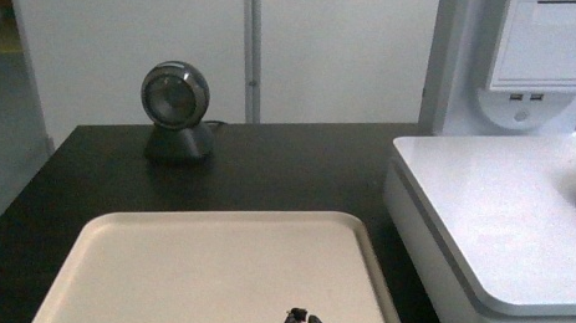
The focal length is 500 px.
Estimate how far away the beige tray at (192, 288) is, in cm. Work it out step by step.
True span ≈ 30.3 cm
Edges: (51, 288), (386, 288)
Span in the image = 386 - 51 = 335 px
Distance from the camera = focal length · true span / span in the image = 500 · 30.3 / 335 = 45.2 cm
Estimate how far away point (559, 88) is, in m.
0.56
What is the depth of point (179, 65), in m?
0.67
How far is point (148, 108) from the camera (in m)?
0.68
